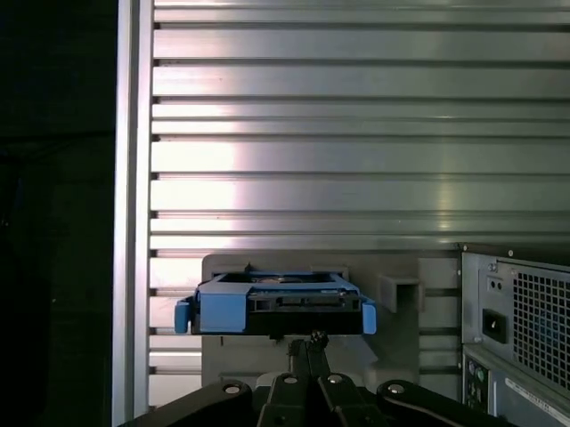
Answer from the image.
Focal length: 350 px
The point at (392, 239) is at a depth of 36.0 cm.
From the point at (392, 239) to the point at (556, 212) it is 17.4 cm.
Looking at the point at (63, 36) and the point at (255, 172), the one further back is the point at (63, 36).
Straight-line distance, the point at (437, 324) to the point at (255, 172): 24.3 cm.
